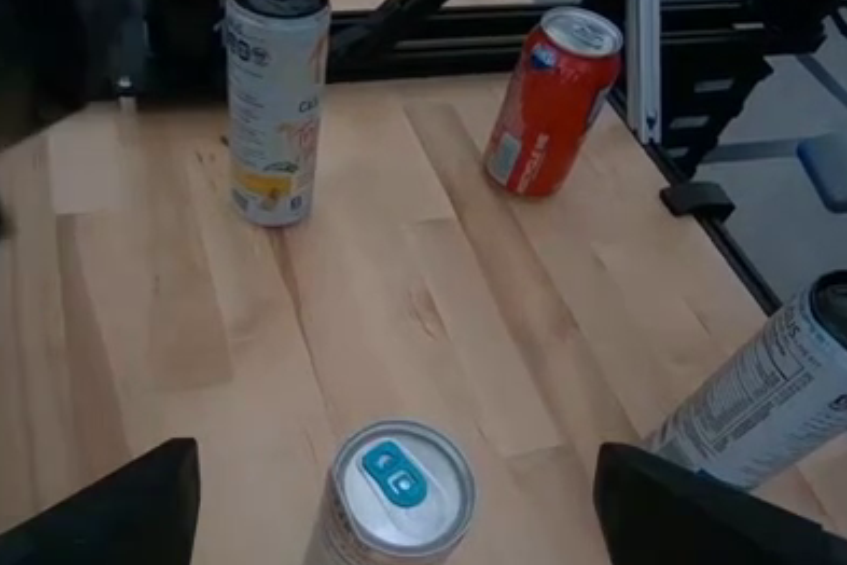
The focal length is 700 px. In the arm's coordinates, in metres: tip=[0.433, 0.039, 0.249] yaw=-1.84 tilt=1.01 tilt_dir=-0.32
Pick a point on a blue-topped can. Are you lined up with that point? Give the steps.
Blue-topped can: at (386, 529)
Going straight down, the gripper lands: below the picture
Error right in the picture ≈ 0.010 m
Error up in the picture ≈ 0.047 m
Picture right, in the arm's axes = (cos(yaw), sin(yaw)) = (cos(-1.84), sin(-1.84)) = (-0.266, -0.964)
Picture up, in the arm's axes = (-sin(yaw), cos(yaw)) = (0.964, -0.266)
Move = error right × picture right + error up × picture up = 0.010 × (-0.266, -0.964) + 0.047 × (0.964, -0.266) = (0.043, -0.022) m
New position = tip + move = (0.433, 0.039) + (0.043, -0.022) = (0.476, 0.017) m
Distance to move = √(0.043² + (-0.022)²) = 0.048 m
Lined up (within 0.02 m)? 0.048 ≥ 0.02, so no
